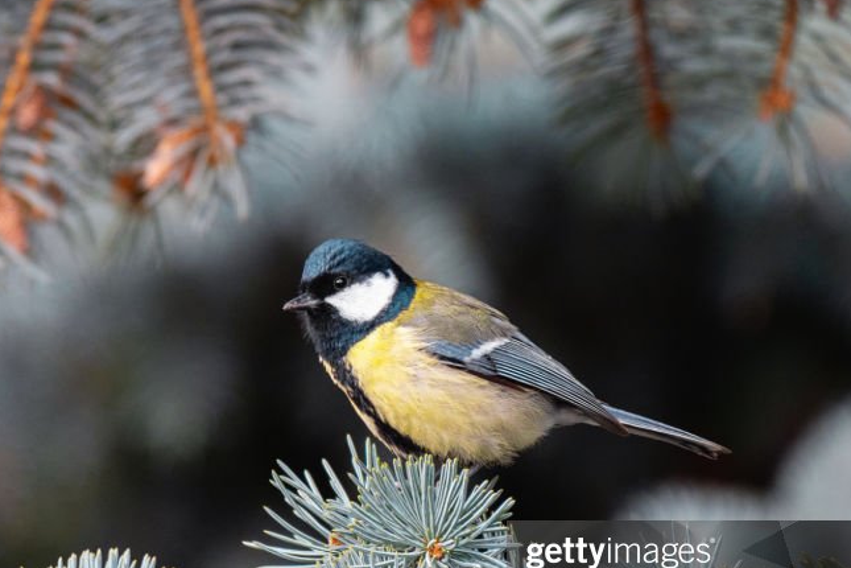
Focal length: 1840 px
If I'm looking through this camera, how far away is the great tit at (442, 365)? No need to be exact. About 53 centimetres.
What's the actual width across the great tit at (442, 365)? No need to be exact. Close to 5 centimetres.
